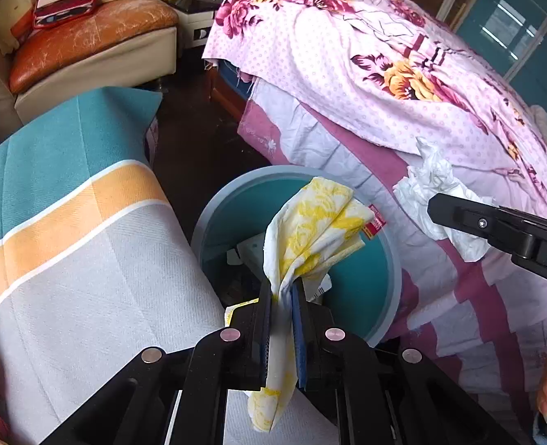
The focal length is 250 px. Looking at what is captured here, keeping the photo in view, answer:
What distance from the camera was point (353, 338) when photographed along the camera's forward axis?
0.075 m

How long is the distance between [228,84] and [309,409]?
66.5 centimetres

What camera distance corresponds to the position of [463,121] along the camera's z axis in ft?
0.770

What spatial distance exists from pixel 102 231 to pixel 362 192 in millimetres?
392

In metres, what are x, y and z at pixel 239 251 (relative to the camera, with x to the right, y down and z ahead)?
(-0.053, 0.045, 0.394)

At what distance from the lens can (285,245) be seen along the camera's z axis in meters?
0.122

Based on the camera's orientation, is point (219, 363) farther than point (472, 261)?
No

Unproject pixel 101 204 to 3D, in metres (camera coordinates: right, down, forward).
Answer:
(-0.144, -0.015, 0.174)

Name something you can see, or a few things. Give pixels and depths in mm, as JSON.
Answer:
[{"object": "cloth-covered table", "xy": [81, 253], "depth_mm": 153}, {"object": "pink flowered cover", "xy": [368, 81], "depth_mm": 283}, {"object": "yellow-and-white napkin", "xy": [319, 228], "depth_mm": 124}]

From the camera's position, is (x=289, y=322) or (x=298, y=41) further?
(x=298, y=41)

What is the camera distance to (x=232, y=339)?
2.98 inches

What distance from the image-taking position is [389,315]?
242 mm

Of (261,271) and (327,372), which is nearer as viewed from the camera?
(327,372)

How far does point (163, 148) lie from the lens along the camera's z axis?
0.878 m

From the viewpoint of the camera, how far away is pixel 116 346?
0.132 metres

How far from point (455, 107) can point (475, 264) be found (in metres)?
0.224

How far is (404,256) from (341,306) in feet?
0.500

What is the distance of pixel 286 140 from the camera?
0.472m
